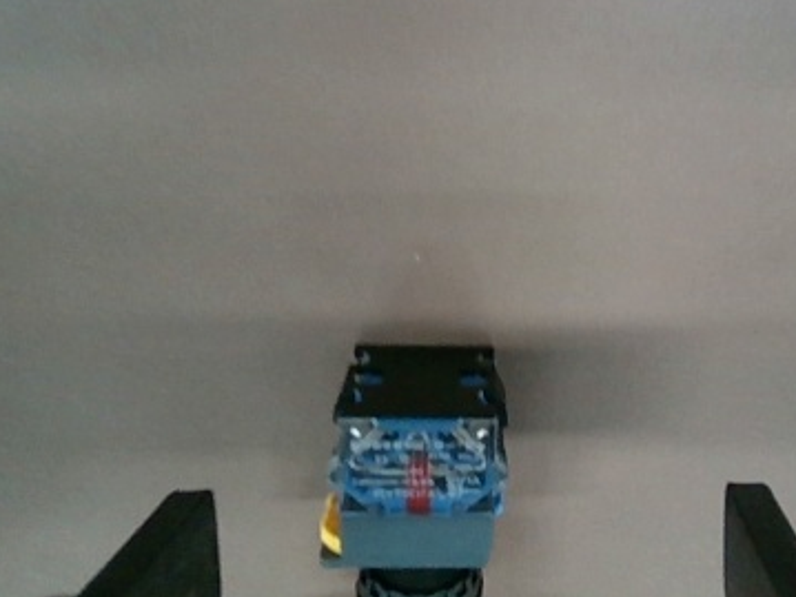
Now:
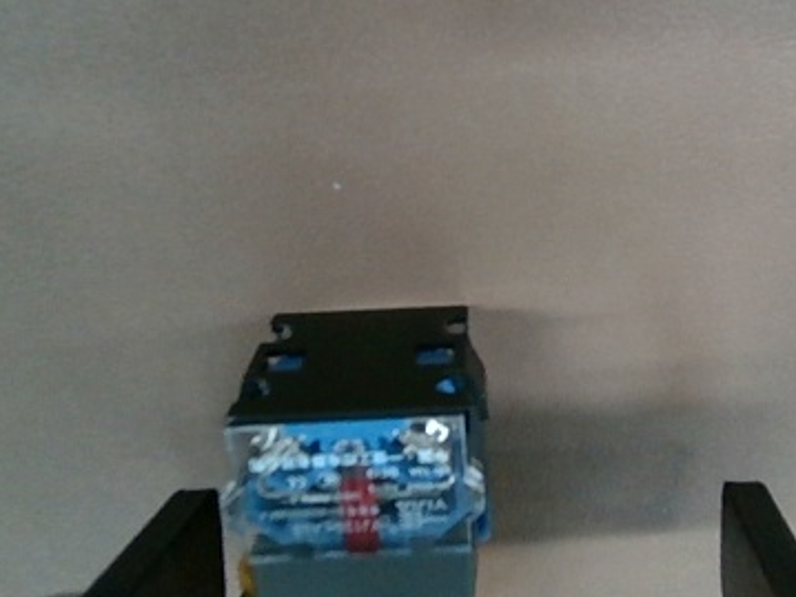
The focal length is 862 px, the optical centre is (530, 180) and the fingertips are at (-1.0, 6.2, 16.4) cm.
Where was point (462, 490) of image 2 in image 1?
[491, 471]
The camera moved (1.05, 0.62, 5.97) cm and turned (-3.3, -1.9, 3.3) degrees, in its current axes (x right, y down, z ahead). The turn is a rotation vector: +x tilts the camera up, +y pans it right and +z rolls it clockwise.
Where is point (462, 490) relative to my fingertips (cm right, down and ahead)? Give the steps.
Match in image 1: (491, 471)
Lens distortion: small
Without the rotation = (491, 471) rotated by (3.3, 1.9, -3.3) degrees = (535, 417)
Disparity in x = 535 - 462 = 73 px
Pixels from centre = 535 - 530 = 5 px
Depth = (focal length * move right - pixels from centre * move ahead) / disparity = (862 * 1.05 - 5 * 5.97) / 73 = (905.1 - 29.85) / 73 = 875.25 / 73 = 12.0 cm
Right of the camera = (x - centre x) * depth / focal length = (462 - 530) * 12.0 / 862 = -0.9 cm
Down from the camera = (y - centre y) * depth / focal length = (490 - 180) * 12.0 / 862 = 4.3 cm
From the fingertips = (right, down, depth) - fingertips = (-0.9, 4.3, 12.0) - (-1.0, 6.2, 16.4) = (0.1, -1.9, -4.4) cm
Between the fingers? no
